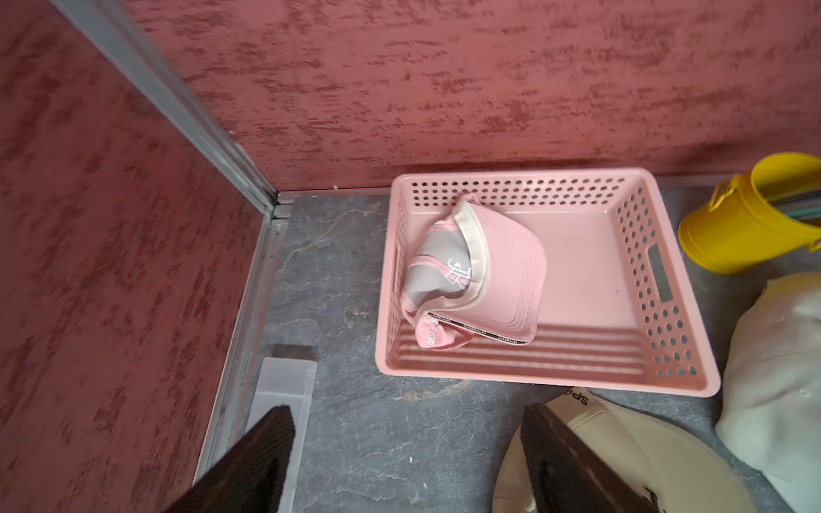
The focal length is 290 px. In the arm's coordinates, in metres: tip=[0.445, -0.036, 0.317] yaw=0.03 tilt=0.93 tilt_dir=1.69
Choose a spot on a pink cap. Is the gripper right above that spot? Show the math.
Pink cap: at (497, 275)
Spot straight below the gripper: (435, 408)
Offset right in the picture ≈ 0.094 m
Offset up in the picture ≈ 0.157 m
Picture right, in the arm's axes = (cos(yaw), sin(yaw)) = (cos(0.03), sin(0.03)) = (1.000, 0.030)
Picture up, in the arm's axes = (-sin(yaw), cos(yaw)) = (-0.030, 1.000)
Move = offset right × picture right + offset up × picture up = 0.094 × (1.000, 0.030) + 0.157 × (-0.030, 1.000) = (0.089, 0.160) m
Target = tip + move = (0.445, -0.036) + (0.089, 0.160) = (0.534, 0.124) m
Distance to move = √(0.089² + 0.160²) = 0.183 m
Lined up (within 0.02 m)? 0.183 ≥ 0.02, so no
